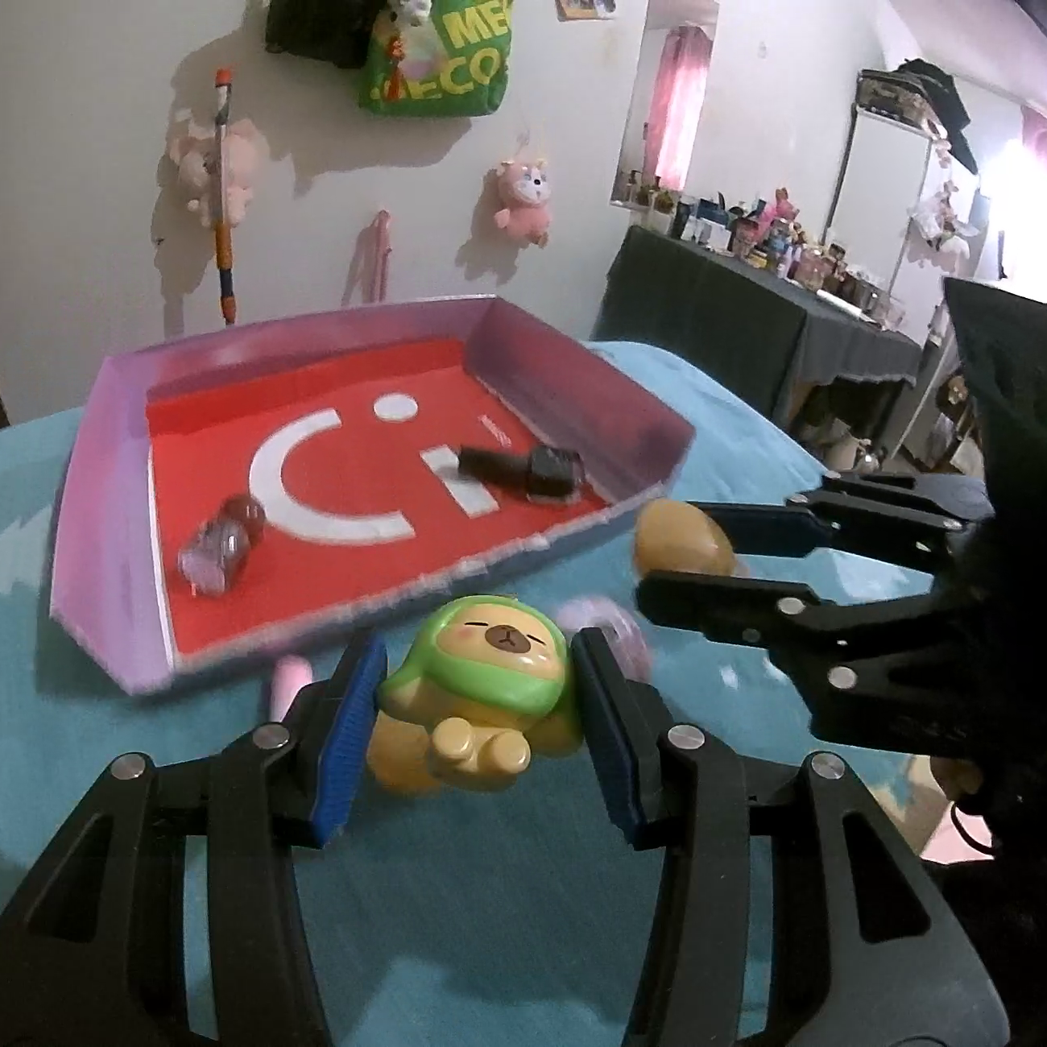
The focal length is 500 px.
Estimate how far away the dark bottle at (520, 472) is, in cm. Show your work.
Physical size ≈ 7.6 cm
Edges: (457, 469), (583, 475)
Size in pixels = √((583 - 457)² + (475 - 469)²) = 126 px
Distance from the camera = focal length · physical size / size in pixels = 500 · 7.6 / 126 = 30.2 cm
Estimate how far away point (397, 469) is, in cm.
31.1
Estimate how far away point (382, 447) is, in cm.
32.7
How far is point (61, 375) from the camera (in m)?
0.903
